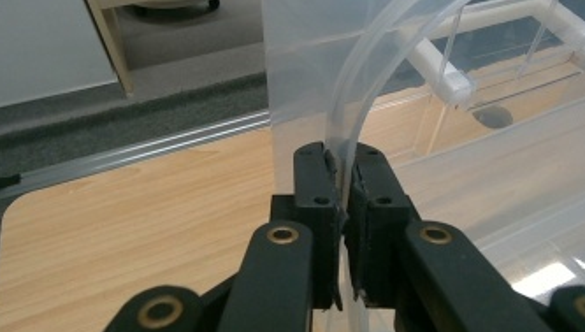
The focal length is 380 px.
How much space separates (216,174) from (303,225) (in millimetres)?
341

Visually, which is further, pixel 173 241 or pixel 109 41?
pixel 109 41

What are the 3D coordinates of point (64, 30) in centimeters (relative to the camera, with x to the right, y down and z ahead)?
(-69.6, -41.2, 114.4)

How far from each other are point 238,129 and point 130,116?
0.38 m

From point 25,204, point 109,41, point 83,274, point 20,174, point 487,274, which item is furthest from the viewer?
point 109,41

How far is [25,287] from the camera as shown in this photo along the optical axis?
0.33 m

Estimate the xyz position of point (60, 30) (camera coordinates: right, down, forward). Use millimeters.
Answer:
(-704, -411, 1140)

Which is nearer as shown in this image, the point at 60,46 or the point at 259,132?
the point at 259,132

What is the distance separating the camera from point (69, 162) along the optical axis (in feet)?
3.87

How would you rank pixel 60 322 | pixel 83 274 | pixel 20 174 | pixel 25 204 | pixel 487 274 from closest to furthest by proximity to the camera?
1. pixel 487 274
2. pixel 60 322
3. pixel 83 274
4. pixel 25 204
5. pixel 20 174

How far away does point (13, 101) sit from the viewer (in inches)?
48.78

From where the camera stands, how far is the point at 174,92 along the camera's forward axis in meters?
1.40

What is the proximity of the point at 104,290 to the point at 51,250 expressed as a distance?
2.76 inches

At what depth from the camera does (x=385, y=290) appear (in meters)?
0.08

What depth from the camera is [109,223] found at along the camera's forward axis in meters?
0.37

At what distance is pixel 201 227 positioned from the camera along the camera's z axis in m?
0.37

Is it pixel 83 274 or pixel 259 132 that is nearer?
pixel 83 274

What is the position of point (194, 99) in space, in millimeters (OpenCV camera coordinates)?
(-356, -243, 1377)

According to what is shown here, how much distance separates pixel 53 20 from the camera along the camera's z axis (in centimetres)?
111.1

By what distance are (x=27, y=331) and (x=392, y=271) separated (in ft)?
1.11

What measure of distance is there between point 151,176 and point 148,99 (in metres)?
1.06

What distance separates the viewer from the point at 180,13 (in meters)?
1.75

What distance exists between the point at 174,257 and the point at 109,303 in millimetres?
61
